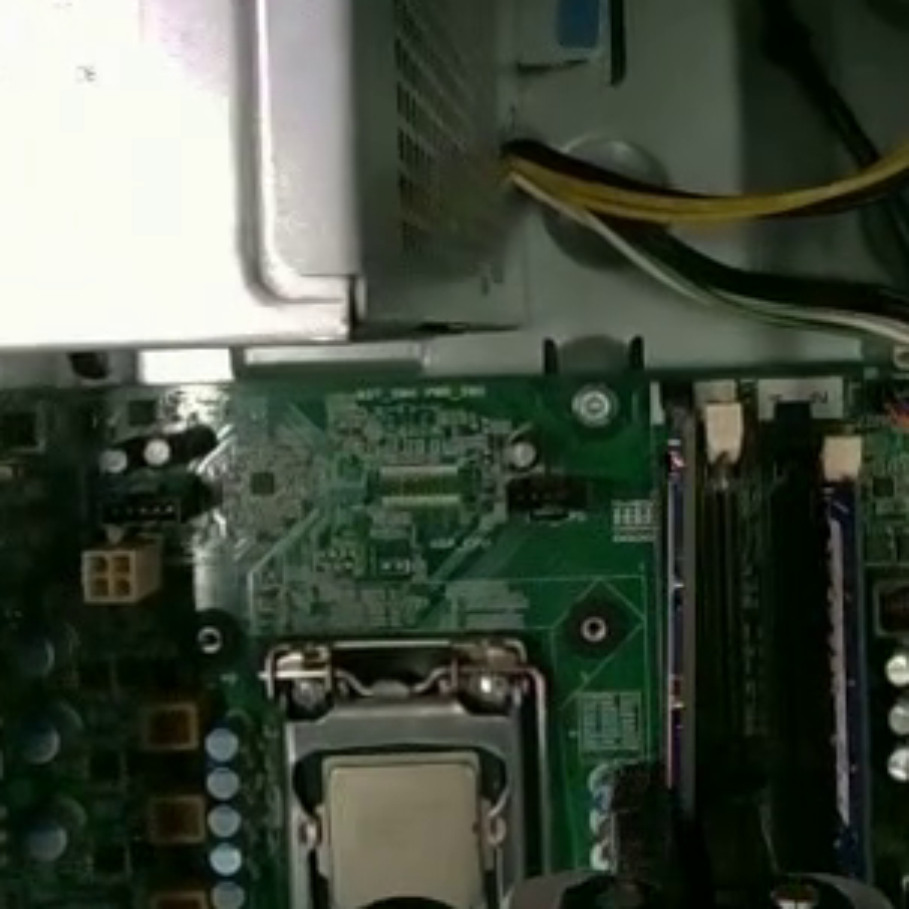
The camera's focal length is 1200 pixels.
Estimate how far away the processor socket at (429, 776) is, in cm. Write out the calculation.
Real span ≈ 4.9 cm
Edges: (290, 788), (542, 768)
Span in the image = sqrt((542 - 290)^2 + (788 - 768)^2) = 253 px
Distance from the camera = focal length * real span / span in the image = 1200 * 4.9 / 253 = 23.2 cm
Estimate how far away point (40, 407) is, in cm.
23.3
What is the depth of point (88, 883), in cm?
23.3
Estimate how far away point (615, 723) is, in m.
0.232
